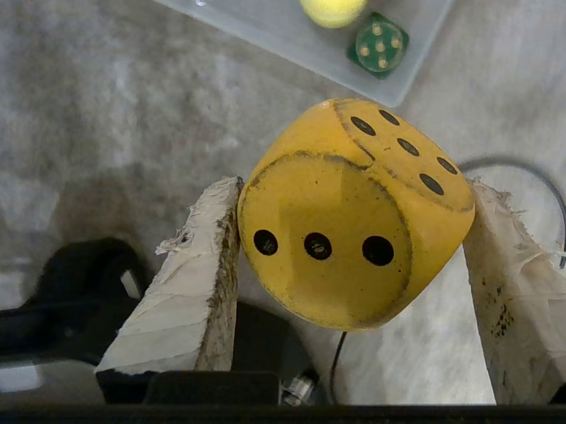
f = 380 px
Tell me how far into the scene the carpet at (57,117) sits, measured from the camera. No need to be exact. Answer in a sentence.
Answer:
The carpet at (57,117) lies at roughly 483 mm from the camera.
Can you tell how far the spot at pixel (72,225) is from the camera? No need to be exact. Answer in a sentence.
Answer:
The spot at pixel (72,225) is at a depth of 546 mm.
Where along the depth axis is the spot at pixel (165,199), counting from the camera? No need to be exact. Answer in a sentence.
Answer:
The distance from the camera to the spot at pixel (165,199) is 512 mm.
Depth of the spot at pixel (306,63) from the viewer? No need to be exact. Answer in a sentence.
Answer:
By my estimate, the spot at pixel (306,63) is 422 mm from the camera.
